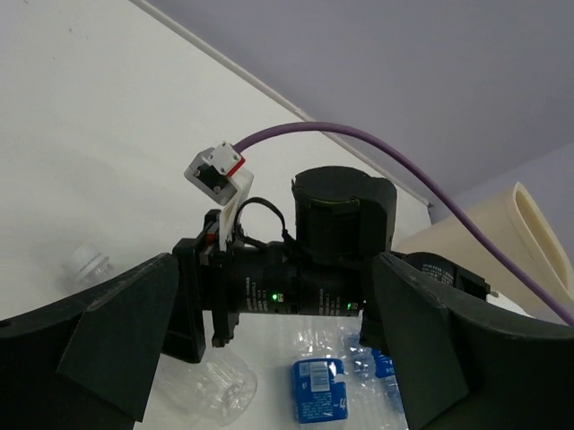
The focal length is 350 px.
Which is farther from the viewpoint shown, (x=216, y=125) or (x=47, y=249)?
(x=216, y=125)

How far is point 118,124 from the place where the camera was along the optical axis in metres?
0.431

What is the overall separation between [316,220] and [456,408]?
0.526ft

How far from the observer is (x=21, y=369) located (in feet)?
0.208

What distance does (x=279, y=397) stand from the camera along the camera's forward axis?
420 mm

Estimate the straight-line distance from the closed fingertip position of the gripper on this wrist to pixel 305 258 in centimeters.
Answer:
11.2

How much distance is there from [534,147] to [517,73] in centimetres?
25.0

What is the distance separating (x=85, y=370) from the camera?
8.3 centimetres

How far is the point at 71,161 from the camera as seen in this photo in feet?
1.218

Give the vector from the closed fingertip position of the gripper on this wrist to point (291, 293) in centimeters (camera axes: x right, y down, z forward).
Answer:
(0.7, 3.9, 11.4)

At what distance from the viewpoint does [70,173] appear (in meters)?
0.365

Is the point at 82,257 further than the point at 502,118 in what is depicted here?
No

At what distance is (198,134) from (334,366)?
36.7 cm

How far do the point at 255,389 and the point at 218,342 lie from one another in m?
0.154

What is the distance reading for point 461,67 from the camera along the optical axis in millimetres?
699

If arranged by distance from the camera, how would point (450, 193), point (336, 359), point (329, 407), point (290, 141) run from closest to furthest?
point (329, 407) → point (336, 359) → point (290, 141) → point (450, 193)

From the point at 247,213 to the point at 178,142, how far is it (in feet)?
0.450

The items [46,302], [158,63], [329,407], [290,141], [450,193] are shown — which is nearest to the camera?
[46,302]

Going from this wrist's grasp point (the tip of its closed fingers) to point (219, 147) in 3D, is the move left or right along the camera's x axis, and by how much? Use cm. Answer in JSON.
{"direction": "left", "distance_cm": 4.6}

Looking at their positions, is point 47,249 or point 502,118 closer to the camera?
point 47,249

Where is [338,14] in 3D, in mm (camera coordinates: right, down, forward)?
(88, -367, 622)

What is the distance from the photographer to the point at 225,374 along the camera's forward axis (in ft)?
1.267

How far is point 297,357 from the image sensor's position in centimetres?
46.2

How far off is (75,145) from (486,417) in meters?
0.433

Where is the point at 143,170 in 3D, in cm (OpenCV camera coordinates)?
(-17.8, -6.0, 42.7)

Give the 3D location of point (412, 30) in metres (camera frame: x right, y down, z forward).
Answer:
(0.226, -0.349, 0.641)

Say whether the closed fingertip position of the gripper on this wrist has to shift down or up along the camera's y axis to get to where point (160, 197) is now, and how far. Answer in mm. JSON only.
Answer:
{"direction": "up", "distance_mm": 44}
